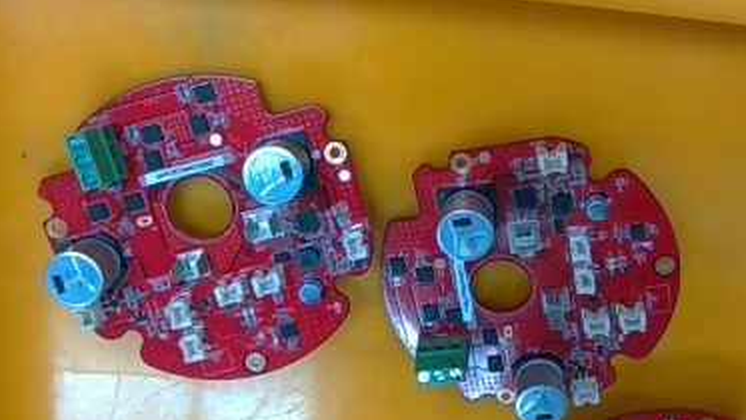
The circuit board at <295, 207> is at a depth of 9 inches.
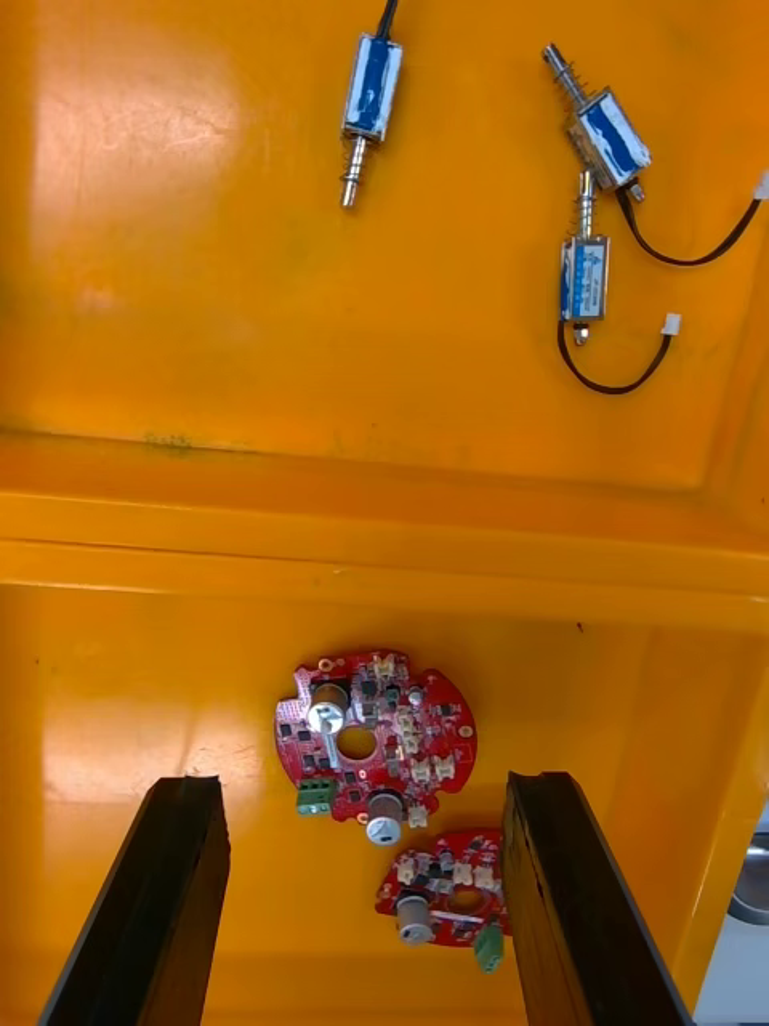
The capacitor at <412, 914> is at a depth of 12 inches.
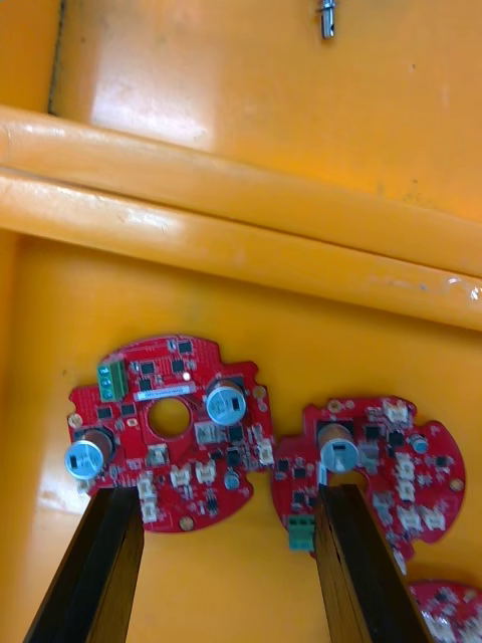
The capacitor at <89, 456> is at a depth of 6 inches.
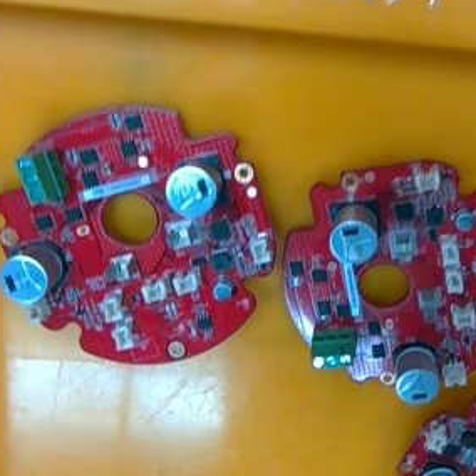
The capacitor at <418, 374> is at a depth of 10 inches.
